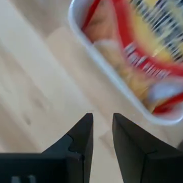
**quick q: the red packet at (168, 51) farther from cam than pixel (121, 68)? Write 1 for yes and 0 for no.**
0

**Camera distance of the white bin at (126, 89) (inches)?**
5.8

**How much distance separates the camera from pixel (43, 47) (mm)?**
223

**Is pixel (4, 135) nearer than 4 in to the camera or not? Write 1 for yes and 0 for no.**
0

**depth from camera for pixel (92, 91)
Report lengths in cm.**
22.1

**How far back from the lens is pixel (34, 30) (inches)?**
8.8

